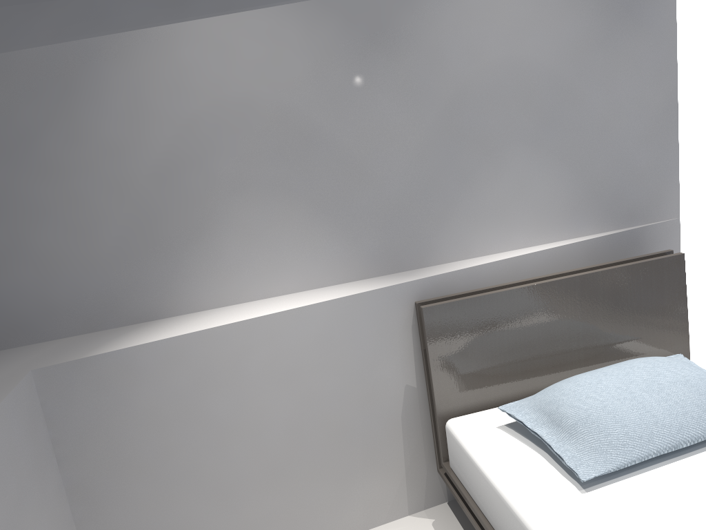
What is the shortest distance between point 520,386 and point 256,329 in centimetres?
97

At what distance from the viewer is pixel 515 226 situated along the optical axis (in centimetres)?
234

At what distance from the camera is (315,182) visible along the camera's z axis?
7.02ft

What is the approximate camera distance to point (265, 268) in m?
2.16

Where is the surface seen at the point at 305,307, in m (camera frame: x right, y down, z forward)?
(-0.16, 0.14, 2.03)

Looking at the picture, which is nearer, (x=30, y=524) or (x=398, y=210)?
(x=30, y=524)

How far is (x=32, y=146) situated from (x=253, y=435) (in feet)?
3.83

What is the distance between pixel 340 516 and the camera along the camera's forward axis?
7.28ft

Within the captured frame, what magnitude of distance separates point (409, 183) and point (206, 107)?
29.6 inches

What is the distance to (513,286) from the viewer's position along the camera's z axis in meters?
2.21

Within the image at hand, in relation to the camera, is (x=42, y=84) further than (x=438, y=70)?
No

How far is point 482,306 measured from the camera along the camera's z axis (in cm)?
213

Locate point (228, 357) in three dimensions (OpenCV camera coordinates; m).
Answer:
(-0.40, 0.30, 1.98)

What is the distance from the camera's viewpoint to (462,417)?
212 centimetres

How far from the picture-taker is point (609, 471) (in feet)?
5.42

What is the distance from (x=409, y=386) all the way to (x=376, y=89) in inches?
41.8

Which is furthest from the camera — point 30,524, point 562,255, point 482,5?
point 562,255

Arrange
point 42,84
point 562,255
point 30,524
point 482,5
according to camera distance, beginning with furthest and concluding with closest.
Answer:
point 562,255
point 482,5
point 42,84
point 30,524

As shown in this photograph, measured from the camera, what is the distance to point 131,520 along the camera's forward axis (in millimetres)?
1971

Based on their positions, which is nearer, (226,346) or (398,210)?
(226,346)

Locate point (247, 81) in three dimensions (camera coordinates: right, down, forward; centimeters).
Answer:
(-35, -61, 203)

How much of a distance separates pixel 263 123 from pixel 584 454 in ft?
4.68

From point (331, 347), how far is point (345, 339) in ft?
0.19
